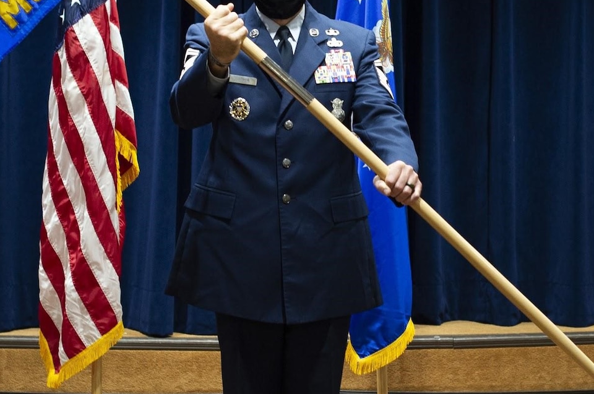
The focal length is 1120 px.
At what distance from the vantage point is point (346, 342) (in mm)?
2786

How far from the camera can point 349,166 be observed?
2.68 m

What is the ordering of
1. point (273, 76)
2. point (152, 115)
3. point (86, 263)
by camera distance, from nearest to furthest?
point (273, 76) < point (86, 263) < point (152, 115)

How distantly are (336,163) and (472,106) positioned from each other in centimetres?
185

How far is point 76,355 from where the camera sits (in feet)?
10.9

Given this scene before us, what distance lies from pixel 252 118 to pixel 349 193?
29 centimetres

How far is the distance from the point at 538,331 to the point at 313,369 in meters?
1.54

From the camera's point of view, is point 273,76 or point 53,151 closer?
point 273,76

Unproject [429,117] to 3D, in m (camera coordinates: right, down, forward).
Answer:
(0.50, -0.30, 4.25)

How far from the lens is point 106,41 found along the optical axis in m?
3.33

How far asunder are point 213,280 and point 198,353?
129cm

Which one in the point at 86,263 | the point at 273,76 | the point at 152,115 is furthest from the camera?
the point at 152,115

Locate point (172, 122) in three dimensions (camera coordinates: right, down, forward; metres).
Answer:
(-0.45, -0.27, 4.06)

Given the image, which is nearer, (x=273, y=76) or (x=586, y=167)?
(x=273, y=76)

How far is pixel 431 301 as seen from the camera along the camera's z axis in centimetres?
421

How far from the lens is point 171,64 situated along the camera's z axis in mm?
4125

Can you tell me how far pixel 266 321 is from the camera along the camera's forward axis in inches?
101

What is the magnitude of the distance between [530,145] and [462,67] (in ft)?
1.35

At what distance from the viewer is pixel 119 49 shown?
3.37 meters

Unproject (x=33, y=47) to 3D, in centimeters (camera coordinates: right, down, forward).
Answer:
(-97, -55, 418)

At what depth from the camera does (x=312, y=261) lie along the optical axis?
2589 millimetres

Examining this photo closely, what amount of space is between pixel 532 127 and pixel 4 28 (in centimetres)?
250

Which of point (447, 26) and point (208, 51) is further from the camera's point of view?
point (447, 26)
